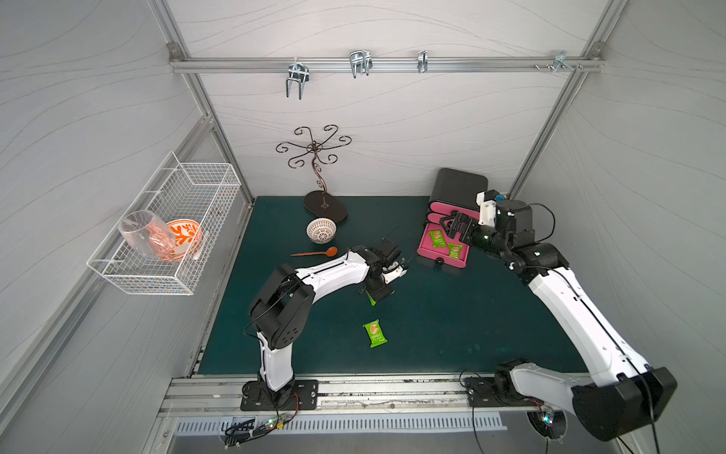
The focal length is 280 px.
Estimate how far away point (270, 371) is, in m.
0.580
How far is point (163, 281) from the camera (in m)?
0.564
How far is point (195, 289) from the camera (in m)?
0.616
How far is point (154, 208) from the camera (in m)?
0.683
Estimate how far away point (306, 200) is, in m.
1.214
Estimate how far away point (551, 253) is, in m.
0.520
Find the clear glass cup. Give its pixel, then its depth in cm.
(155, 241), 55.9 cm
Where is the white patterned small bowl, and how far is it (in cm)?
(320, 231), 110.4 cm
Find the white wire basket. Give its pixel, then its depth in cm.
(163, 243), 55.8 cm
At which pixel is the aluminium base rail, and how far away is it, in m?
(198, 397), 0.757 m
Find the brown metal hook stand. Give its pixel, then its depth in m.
(324, 204), 1.191 m
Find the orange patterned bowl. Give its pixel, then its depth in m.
(187, 234), 0.686 m
